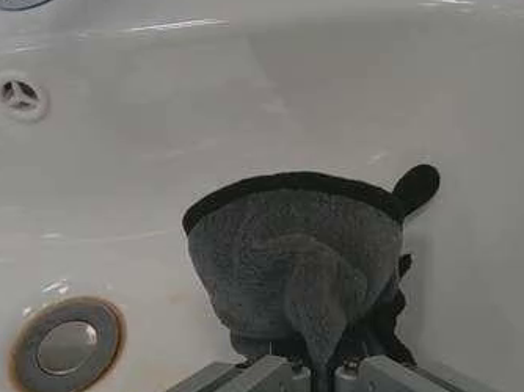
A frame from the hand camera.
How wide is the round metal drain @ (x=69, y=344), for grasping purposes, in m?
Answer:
Around 0.061 metres across.
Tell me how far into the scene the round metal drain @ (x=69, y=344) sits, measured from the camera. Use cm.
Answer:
I'd estimate 33.4 centimetres.
